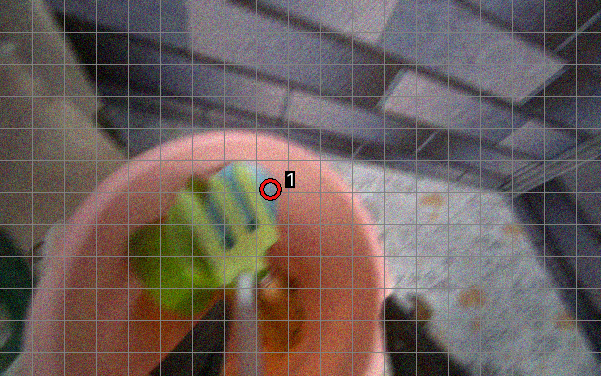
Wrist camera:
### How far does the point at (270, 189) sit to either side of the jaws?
Left: 0.033 m.

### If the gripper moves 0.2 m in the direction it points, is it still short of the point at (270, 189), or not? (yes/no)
No.

